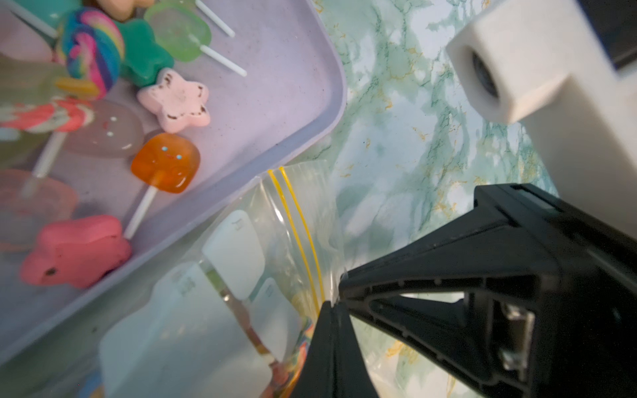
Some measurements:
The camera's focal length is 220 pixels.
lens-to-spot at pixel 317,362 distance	60 mm
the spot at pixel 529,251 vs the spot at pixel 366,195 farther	the spot at pixel 366,195
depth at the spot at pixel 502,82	62 mm
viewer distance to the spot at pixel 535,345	72 mm
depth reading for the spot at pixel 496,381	84 mm
